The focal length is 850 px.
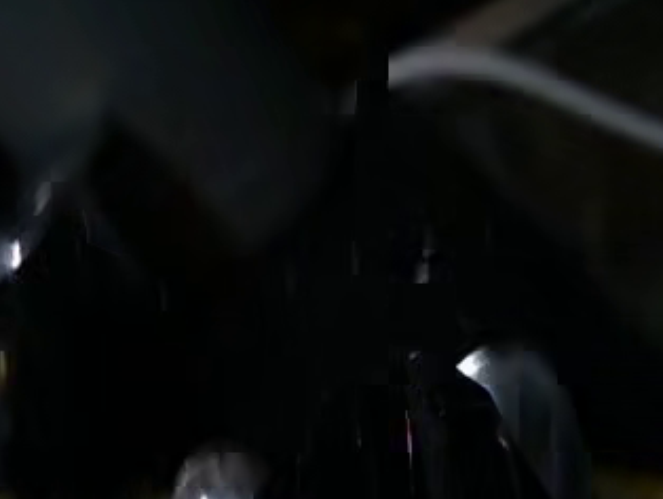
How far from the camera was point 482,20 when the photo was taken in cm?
40.3

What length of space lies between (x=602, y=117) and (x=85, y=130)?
24.1 centimetres

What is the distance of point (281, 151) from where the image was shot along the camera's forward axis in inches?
12.35

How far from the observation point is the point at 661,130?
0.411 meters

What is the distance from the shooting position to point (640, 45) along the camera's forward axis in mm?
408

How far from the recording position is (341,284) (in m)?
0.292

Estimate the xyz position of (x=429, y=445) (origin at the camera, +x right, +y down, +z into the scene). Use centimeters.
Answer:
(1.0, 2.0, 8.5)

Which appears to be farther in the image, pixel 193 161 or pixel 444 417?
pixel 193 161

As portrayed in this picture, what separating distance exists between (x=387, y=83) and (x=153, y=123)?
0.400 ft

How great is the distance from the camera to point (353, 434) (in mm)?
87

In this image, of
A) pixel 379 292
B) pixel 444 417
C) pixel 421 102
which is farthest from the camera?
pixel 421 102

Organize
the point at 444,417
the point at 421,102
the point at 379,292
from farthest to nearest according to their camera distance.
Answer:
1. the point at 421,102
2. the point at 379,292
3. the point at 444,417

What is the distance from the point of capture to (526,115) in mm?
389

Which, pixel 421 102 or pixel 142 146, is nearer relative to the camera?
pixel 142 146

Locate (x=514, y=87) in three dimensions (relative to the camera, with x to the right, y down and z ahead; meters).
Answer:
(0.082, -0.072, 0.381)

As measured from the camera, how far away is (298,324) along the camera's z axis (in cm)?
28.6

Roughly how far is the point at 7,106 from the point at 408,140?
0.150 m

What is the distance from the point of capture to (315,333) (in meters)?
0.280

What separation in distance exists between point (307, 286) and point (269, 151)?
0.053 metres

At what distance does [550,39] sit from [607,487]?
0.279m

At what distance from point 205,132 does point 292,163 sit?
0.126 ft

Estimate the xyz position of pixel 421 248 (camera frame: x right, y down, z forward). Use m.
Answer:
(0.031, 0.000, 0.289)
